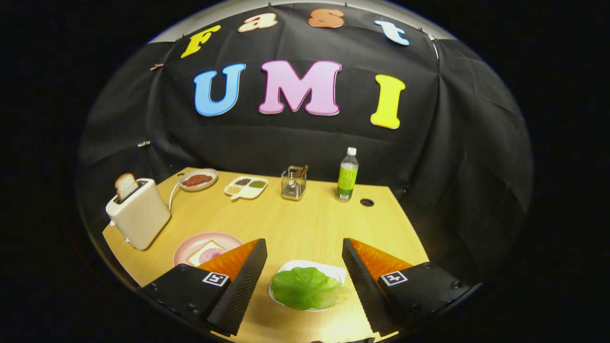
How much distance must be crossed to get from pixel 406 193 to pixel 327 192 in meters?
0.58

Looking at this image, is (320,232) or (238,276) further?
(320,232)

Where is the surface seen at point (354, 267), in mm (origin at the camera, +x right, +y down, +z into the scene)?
(37, 84, 95)

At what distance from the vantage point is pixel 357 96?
0.60m

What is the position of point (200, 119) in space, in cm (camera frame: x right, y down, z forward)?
(-56.7, -32.8, 67.8)

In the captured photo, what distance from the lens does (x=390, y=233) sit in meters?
0.38

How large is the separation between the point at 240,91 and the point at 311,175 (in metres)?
0.59

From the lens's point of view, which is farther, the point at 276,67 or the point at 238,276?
the point at 276,67

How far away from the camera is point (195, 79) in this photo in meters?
0.57

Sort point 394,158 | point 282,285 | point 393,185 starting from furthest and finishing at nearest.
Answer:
point 393,185 > point 394,158 > point 282,285

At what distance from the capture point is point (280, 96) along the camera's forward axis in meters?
0.62

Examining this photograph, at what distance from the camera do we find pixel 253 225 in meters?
0.41

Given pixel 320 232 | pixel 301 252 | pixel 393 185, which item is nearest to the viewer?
pixel 301 252

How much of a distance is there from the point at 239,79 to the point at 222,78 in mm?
107

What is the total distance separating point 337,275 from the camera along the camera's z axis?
0.817 feet

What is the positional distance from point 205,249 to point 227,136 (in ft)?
2.06

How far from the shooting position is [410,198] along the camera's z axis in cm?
77.3

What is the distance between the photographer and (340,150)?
2.323ft

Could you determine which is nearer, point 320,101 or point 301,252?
point 301,252

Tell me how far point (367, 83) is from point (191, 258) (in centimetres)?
92.2

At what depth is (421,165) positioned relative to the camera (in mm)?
703

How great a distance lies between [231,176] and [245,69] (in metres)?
0.61

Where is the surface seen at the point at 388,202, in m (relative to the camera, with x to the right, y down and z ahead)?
(0.320, 0.132, 0.534)
